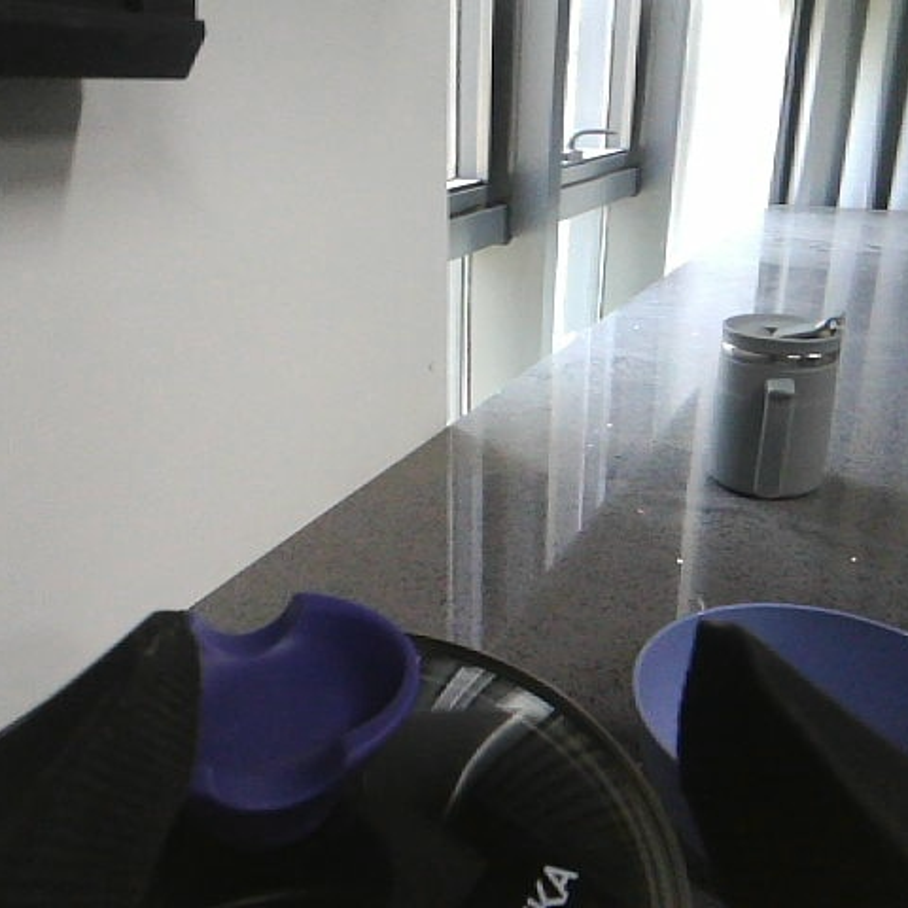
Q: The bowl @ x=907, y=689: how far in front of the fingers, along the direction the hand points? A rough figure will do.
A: About 24 cm, forward only.
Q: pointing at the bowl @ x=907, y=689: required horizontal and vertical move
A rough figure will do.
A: Just 20 cm right and 18 cm down.
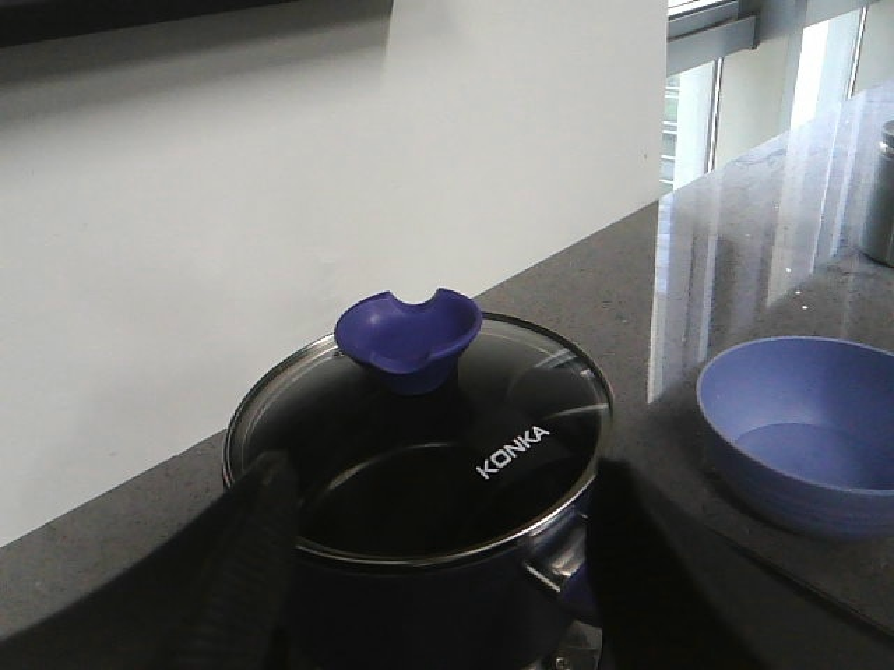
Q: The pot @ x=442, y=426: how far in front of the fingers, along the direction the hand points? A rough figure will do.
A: About 14 cm, forward only.
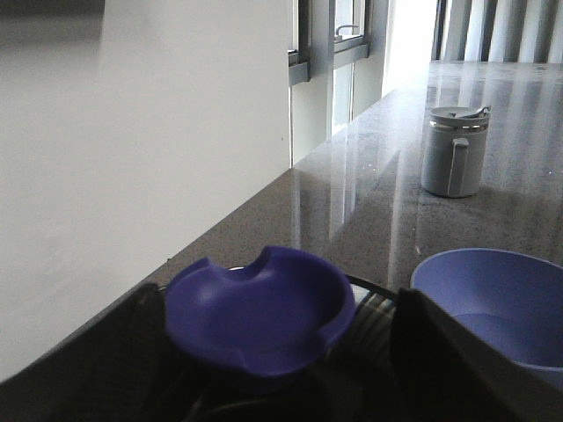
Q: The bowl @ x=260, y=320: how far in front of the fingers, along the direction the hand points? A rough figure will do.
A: About 2 cm, forward only.
